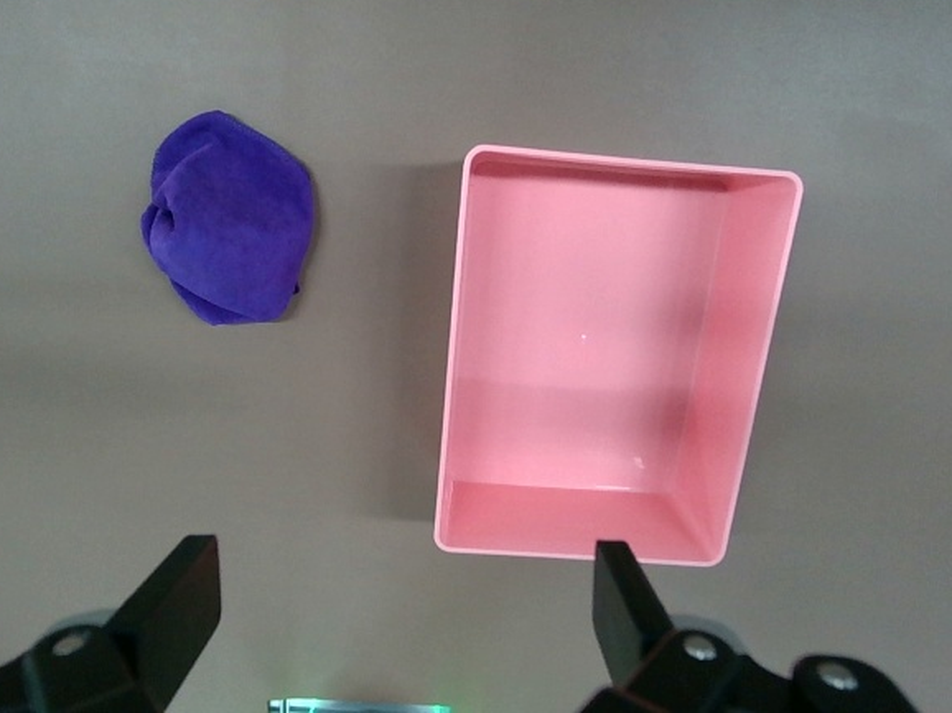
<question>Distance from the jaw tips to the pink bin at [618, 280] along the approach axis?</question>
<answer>about 41.0 cm</answer>
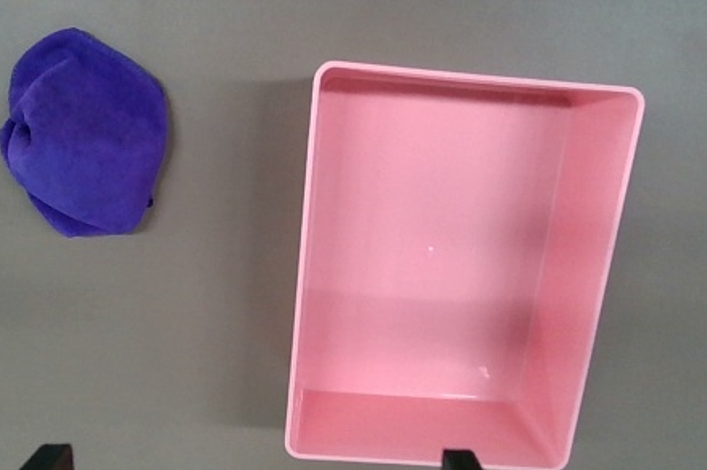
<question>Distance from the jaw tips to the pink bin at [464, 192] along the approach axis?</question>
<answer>about 41.0 cm</answer>
